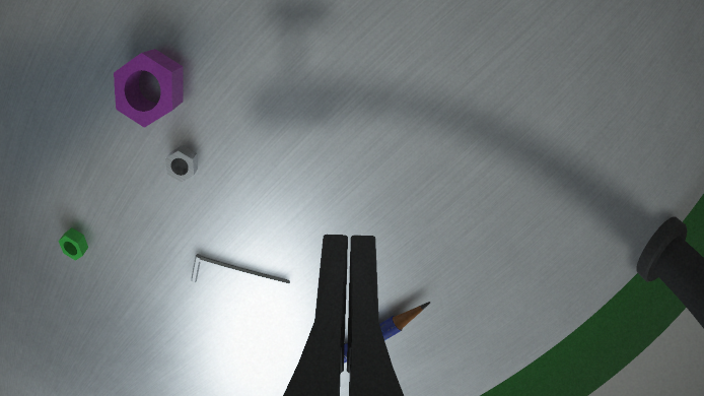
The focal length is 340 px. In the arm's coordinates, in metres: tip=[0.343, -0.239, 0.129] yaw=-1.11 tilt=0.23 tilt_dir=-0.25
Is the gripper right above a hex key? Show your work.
Hex key: at (233, 269)
Going straight down, the gripper lands at: (328, 155)
Error right in the image ≈ -0.063 m
Error up in the image ≈ -0.076 m
Image right, in the arm's axes = (cos(yaw), sin(yaw)) = (cos(-1.11), sin(-1.11)) = (0.445, -0.896)
Image up, in the arm's axes = (-sin(yaw), cos(yaw)) = (0.896, 0.445)
Move = error right · image right + error up · image up = -0.063 · (0.445, -0.896) + (-0.076) · (0.896, 0.445) = (-0.096, 0.023) m
Goal = tip + move = (0.343, -0.239) + (-0.096, 0.023) = (0.247, -0.216) m
Distance to move = √((-0.096)² + 0.023²) = 0.099 m
Lined up (within 0.02 m)? 0.099 ≥ 0.02, so no
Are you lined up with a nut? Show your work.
Nut: at (179, 170)
Going straight down, the gripper lands at: (328, 155)
Error right in the image ≈ -0.084 m
Error up in the image ≈ -0.003 m
Image right, in the arm's axes = (cos(yaw), sin(yaw)) = (cos(-1.11), sin(-1.11)) = (0.445, -0.896)
Image up, in the arm's axes = (-sin(yaw), cos(yaw)) = (0.896, 0.445)
Move = error right · image right + error up · image up = -0.084 · (0.445, -0.896) + (-0.003) · (0.896, 0.445) = (-0.040, 0.074) m
Goal = tip + move = (0.343, -0.239) + (-0.040, 0.074) = (0.303, -0.165) m
Distance to move = √((-0.040)² + 0.074²) = 0.084 m
Lined up (within 0.02 m)? 0.084 ≥ 0.02, so no
